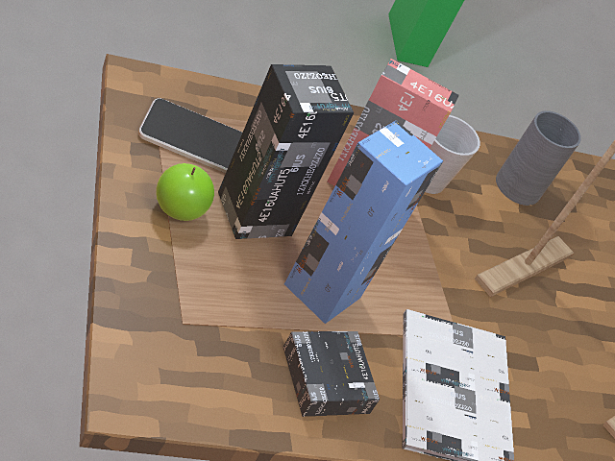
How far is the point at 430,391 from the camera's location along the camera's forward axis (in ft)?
4.071

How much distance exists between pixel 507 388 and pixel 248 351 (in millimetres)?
298

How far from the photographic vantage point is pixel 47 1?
2.814 meters

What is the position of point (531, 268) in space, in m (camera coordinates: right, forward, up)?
(0.277, 1.422, -0.047)

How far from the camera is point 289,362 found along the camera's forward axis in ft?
3.964

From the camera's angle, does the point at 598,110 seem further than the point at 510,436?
Yes

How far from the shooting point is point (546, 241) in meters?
1.391

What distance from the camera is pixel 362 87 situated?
3010 mm

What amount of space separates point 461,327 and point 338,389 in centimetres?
20.8

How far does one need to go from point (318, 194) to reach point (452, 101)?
8.05 inches

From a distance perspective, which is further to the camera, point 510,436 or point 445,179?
point 445,179

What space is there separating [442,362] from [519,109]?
6.607 ft

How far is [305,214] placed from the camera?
1.366 m

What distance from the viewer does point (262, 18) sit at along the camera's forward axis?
3059mm

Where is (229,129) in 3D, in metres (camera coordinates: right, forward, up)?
(-0.095, 1.406, 0.123)

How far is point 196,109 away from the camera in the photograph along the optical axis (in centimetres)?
142.3

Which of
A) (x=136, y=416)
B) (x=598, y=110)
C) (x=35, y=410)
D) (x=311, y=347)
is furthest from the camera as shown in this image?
(x=598, y=110)

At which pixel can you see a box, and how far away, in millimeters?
[283, 150], 1204 millimeters
